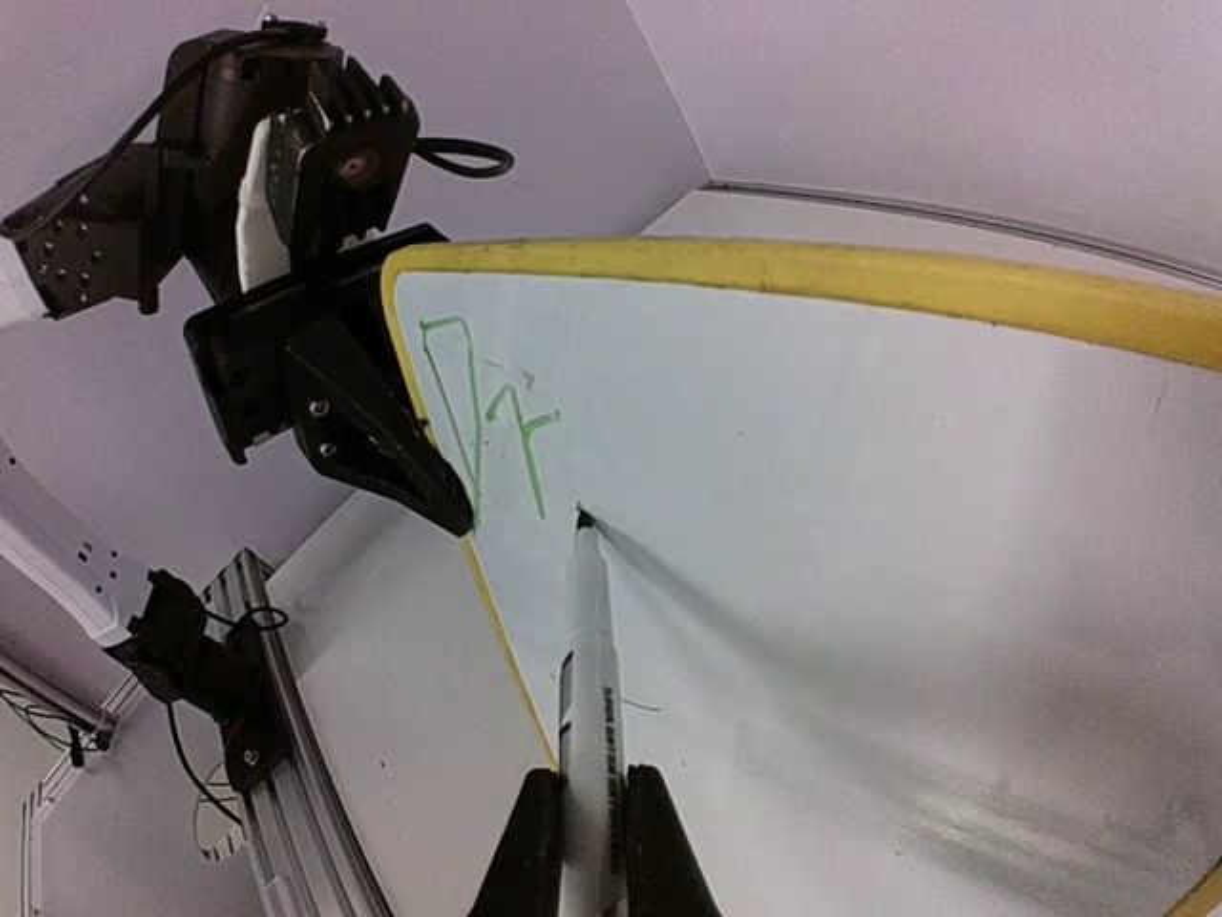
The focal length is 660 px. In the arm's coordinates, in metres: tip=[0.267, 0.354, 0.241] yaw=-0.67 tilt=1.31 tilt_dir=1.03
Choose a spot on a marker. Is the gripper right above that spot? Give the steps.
Marker: at (589, 652)
Spot straight below the gripper: (611, 789)
Gap right in the picture ≈ -0.001 m
Gap up in the picture ≈ 0.024 m
Picture right, in the arm's axes = (cos(yaw), sin(yaw)) = (cos(-0.67), sin(-0.67)) = (0.784, -0.621)
Picture up, in the arm's axes = (-sin(yaw), cos(yaw)) = (0.621, 0.784)
Move = gap right * picture right + gap up * picture up = -0.001 * (0.784, -0.621) + 0.024 * (0.621, 0.784) = (0.014, 0.019) m
Goal = tip + move = (0.267, 0.354) + (0.014, 0.019) = (0.281, 0.373) m
Length of the move = sqrt(0.014^2 + 0.019^2) = 0.024 m
Lined up (within 0.02 m)? 0.024 >= 0.02, so no
